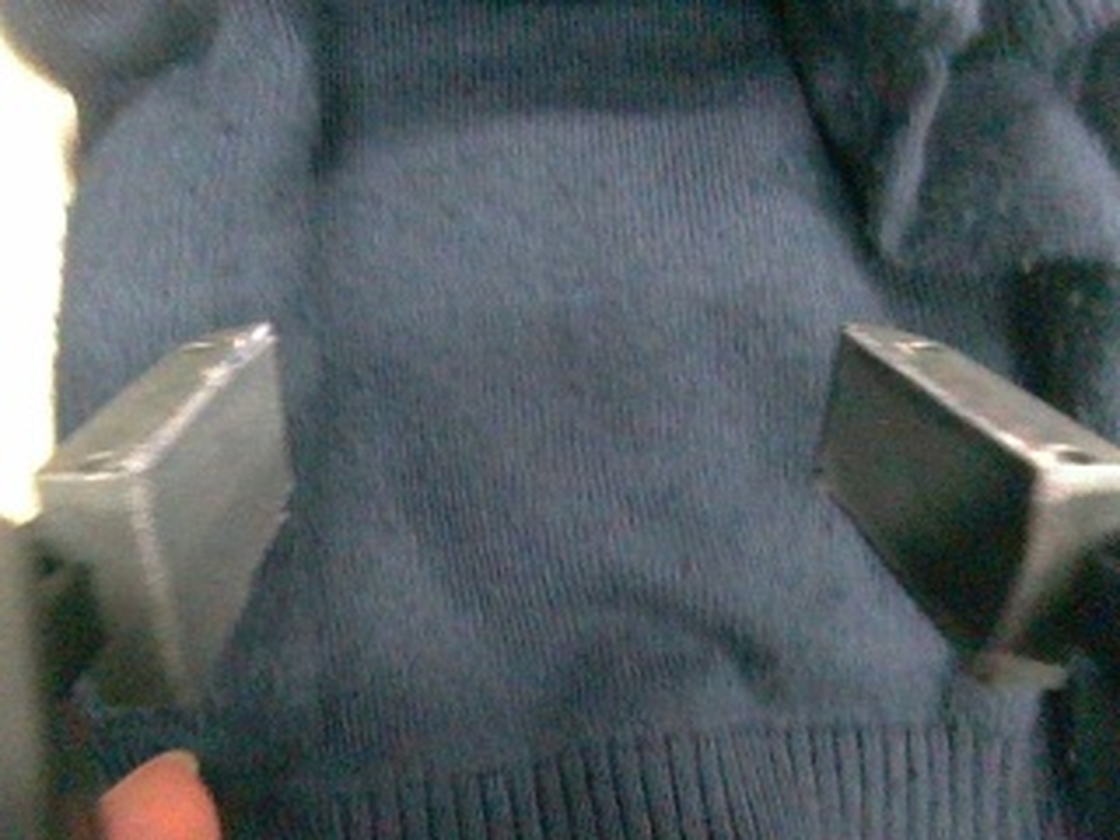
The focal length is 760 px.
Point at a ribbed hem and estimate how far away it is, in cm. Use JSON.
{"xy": [922, 778], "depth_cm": 15.3}
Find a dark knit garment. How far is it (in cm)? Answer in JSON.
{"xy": [558, 211], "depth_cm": 16.6}
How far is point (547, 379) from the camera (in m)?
0.160
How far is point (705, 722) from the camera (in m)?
0.152
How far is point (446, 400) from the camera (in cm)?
15.7
